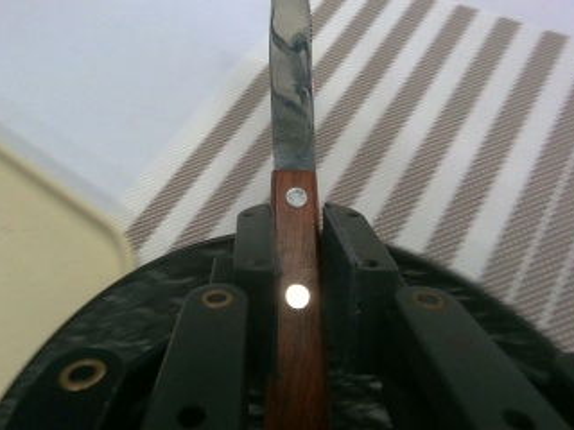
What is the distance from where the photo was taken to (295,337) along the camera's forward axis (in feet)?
0.278

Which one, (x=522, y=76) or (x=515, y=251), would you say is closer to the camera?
(x=515, y=251)

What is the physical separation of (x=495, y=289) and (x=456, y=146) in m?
0.066

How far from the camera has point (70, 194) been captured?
169 millimetres

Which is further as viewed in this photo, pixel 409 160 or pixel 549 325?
pixel 409 160

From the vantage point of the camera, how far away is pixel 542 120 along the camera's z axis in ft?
0.606

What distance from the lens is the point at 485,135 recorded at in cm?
18.3

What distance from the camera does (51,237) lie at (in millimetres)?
170

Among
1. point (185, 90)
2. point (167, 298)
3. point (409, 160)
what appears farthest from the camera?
point (185, 90)

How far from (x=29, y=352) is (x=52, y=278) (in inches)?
1.19

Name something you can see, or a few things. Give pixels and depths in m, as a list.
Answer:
- knife [295, 223]: 0.099 m

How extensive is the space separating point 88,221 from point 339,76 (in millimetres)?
142

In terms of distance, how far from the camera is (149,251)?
0.167 m

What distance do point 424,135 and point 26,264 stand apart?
0.622 feet

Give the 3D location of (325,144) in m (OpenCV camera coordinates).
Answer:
(0.018, -0.033, 0.185)

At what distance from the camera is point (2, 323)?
15.5 cm

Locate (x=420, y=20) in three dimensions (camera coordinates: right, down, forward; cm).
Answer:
(7.3, -10.7, 21.8)

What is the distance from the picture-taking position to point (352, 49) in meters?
0.211
